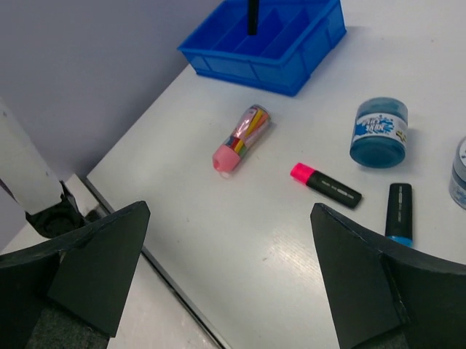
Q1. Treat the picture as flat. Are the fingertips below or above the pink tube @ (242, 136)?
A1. Below.

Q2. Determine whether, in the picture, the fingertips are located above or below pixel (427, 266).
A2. Above.

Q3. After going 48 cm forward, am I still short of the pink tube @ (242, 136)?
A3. No.

